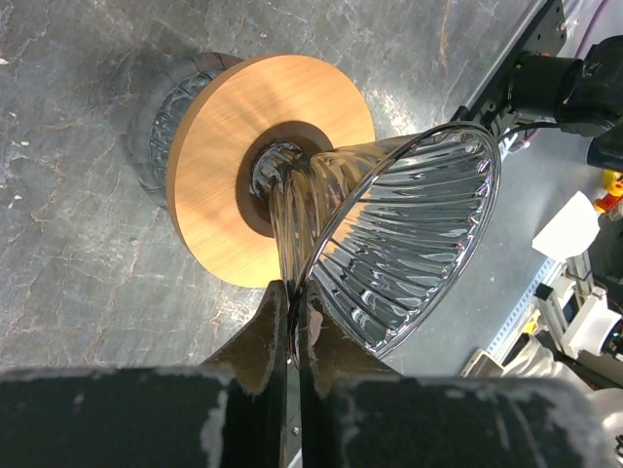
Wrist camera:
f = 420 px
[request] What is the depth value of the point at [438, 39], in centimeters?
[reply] 39.8
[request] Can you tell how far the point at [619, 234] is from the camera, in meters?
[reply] 3.861
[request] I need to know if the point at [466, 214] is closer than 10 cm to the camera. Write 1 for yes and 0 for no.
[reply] 0
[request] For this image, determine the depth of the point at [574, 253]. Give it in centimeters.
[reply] 74.8
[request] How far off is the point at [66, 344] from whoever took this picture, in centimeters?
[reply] 28.4
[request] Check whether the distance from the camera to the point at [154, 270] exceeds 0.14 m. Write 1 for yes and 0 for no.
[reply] 1
